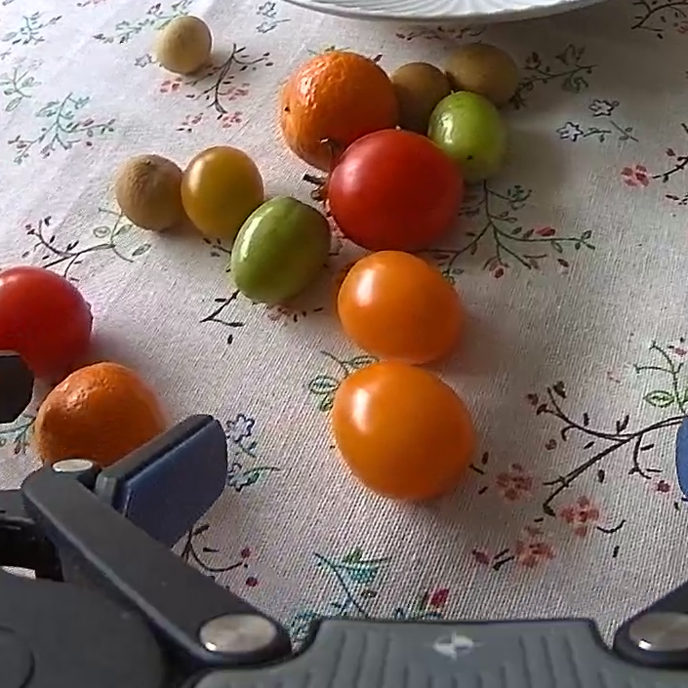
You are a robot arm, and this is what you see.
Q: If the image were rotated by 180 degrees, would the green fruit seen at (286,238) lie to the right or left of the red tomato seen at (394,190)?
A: right
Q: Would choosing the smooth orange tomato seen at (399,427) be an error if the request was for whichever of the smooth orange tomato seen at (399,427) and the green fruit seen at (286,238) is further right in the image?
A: no
